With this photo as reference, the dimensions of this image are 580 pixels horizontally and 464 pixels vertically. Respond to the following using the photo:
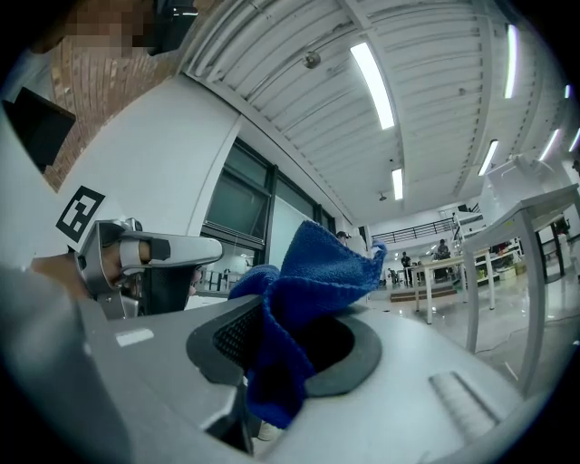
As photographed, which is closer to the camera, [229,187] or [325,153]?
[229,187]

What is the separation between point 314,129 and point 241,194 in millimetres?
1507

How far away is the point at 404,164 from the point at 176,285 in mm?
3322

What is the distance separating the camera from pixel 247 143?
1904 millimetres

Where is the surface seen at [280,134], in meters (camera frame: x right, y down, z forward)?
(-0.134, -1.523, 1.967)

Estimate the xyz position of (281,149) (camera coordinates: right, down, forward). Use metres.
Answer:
(-0.119, -1.271, 2.037)

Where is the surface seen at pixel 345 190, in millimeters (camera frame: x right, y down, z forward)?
(1409, -947, 3205)

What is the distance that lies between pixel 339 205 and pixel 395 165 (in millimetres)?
1691

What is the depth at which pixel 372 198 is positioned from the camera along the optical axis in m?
3.389

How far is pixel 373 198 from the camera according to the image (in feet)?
10.969

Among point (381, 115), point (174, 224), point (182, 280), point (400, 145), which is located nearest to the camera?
point (182, 280)

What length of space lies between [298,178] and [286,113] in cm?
118.3

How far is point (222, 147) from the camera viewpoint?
3.984 feet

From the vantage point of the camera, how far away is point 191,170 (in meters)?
0.967

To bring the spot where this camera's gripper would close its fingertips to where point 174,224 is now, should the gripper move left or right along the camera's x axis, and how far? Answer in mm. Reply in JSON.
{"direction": "left", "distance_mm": 801}

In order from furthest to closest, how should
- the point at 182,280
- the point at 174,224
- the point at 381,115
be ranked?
the point at 381,115
the point at 174,224
the point at 182,280

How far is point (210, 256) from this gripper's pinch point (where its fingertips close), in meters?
0.085

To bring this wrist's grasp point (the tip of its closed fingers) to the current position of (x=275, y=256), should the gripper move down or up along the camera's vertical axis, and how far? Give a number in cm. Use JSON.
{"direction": "down", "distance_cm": 35.3}

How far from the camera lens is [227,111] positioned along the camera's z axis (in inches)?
53.39

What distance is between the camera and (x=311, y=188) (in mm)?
2883

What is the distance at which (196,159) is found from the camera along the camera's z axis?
1.009 m

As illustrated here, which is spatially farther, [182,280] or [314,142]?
[314,142]

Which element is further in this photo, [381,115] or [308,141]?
[308,141]

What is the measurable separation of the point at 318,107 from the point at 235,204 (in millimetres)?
1765

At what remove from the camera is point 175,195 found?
2.784 feet

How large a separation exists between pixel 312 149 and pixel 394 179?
5.561 ft

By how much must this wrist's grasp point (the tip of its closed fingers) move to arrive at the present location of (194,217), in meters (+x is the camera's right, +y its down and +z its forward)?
(-0.698, -0.135, 0.804)
